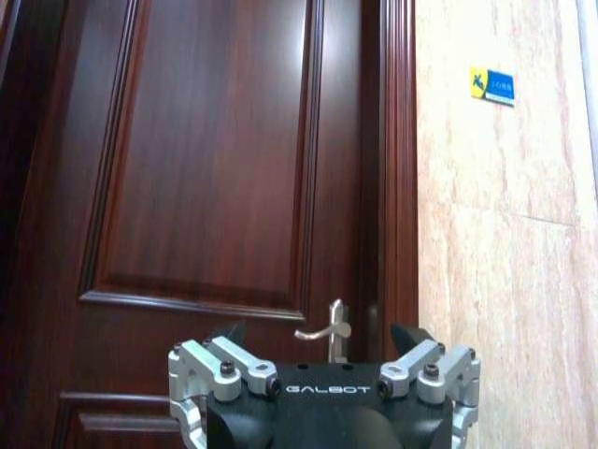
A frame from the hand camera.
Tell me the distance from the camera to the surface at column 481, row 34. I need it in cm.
Approx. 72.7 centimeters.
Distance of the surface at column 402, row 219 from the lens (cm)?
Approx. 58.8 centimeters.
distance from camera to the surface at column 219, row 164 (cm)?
Approx. 64.8 centimeters.
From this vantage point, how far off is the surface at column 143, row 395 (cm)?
Approx. 53.9 centimeters.
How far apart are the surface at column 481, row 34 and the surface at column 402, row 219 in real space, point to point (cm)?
Approx. 43.4 centimeters.
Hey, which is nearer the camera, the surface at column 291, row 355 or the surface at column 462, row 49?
The surface at column 291, row 355.
